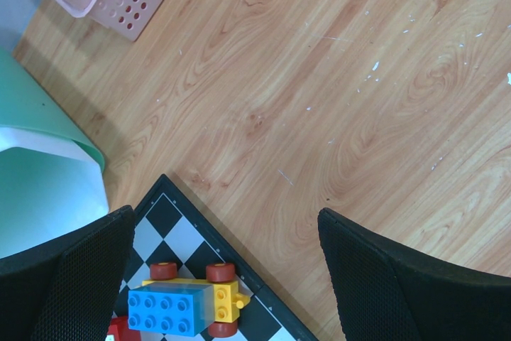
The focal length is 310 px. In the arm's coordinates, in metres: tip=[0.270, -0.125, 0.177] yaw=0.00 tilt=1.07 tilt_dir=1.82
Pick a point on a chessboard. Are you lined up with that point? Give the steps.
Chessboard: at (178, 238)
Spot straight below the gripper: (297, 216)
Error right in the picture ≈ -0.121 m
Error up in the picture ≈ -0.025 m
Picture right, in the arm's axes = (cos(yaw), sin(yaw)) = (cos(0.00), sin(0.00)) = (1.000, 0.000)
Picture up, in the arm's axes = (-sin(yaw), cos(yaw)) = (0.000, 1.000)
Move = error right × picture right + error up × picture up = -0.121 × (1.000, 0.000) + (-0.025) × (0.000, 1.000) = (-0.121, -0.025) m
New position = tip + move = (0.270, -0.125) + (-0.121, -0.025) = (0.149, -0.150) m
Length of the move = √((-0.121)² + (-0.025)²) = 0.124 m
Lined up (within 0.02 m)? 0.124 ≥ 0.02, so no
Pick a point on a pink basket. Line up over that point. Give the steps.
Pink basket: at (124, 15)
Spot straight below the gripper: (297, 216)
Error right in the picture ≈ -0.191 m
Error up in the picture ≈ 0.232 m
Picture right, in the arm's axes = (cos(yaw), sin(yaw)) = (cos(0.00), sin(0.00)) = (1.000, 0.000)
Picture up, in the arm's axes = (-sin(yaw), cos(yaw)) = (0.000, 1.000)
Move = error right × picture right + error up × picture up = -0.191 × (1.000, 0.000) + 0.232 × (0.000, 1.000) = (-0.191, 0.232) m
New position = tip + move = (0.270, -0.125) + (-0.191, 0.232) = (0.079, 0.107) m
Length of the move = √((-0.191)² + 0.232²) = 0.301 m
Lined up to begin with (within 0.02 m)? 0.301 ≥ 0.02, so no
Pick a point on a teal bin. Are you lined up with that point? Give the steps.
Teal bin: at (13, 163)
Spot straight below the gripper: (297, 216)
Error right in the picture ≈ -0.406 m
Error up in the picture ≈ 0.069 m
Picture right, in the arm's axes = (cos(yaw), sin(yaw)) = (cos(0.00), sin(0.00)) = (1.000, 0.000)
Picture up, in the arm's axes = (-sin(yaw), cos(yaw)) = (0.000, 1.000)
Move = error right × picture right + error up × picture up = -0.406 × (1.000, 0.000) + 0.069 × (0.000, 1.000) = (-0.406, 0.069) m
New position = tip + move = (0.270, -0.125) + (-0.406, 0.069) = (-0.136, -0.056) m
Length of the move = √((-0.406)² + 0.069²) = 0.412 m
Lined up (within 0.02 m)? 0.412 ≥ 0.02, so no
